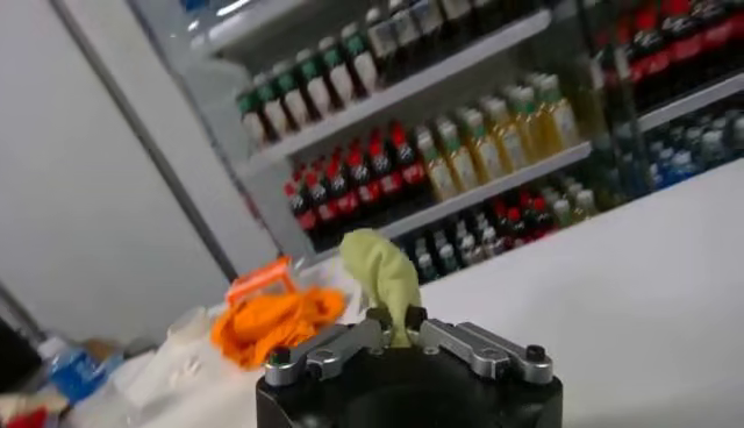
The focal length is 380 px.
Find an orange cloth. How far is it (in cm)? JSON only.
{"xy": [276, 321], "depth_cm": 71.1}
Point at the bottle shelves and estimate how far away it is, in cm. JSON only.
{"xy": [466, 140], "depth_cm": 112.0}
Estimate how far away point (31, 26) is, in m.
1.583
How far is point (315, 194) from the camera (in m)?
1.164
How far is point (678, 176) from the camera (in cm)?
106.8
